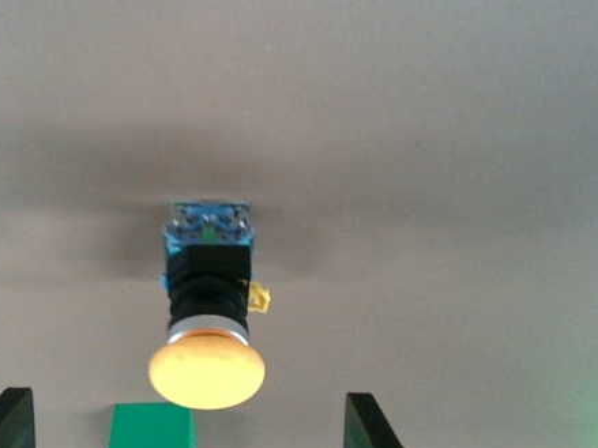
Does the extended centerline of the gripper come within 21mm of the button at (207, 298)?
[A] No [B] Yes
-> [A]
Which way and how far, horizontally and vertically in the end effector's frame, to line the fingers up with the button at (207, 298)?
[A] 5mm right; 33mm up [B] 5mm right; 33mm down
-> [A]
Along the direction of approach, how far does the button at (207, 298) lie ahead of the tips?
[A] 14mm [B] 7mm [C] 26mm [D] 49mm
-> [C]
